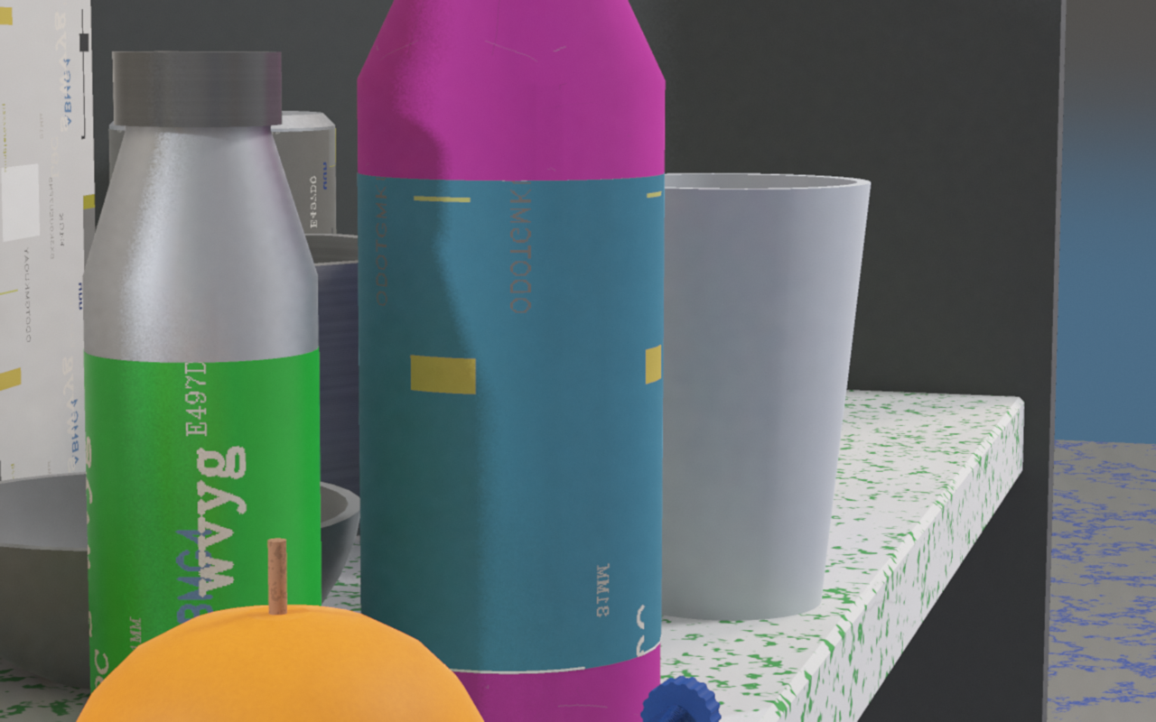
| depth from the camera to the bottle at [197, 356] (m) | 0.446 |
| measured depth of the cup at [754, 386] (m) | 0.587 |
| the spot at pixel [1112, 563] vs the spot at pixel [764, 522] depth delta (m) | 3.187 |
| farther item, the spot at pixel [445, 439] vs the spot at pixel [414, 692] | spot at pixel [445, 439] |
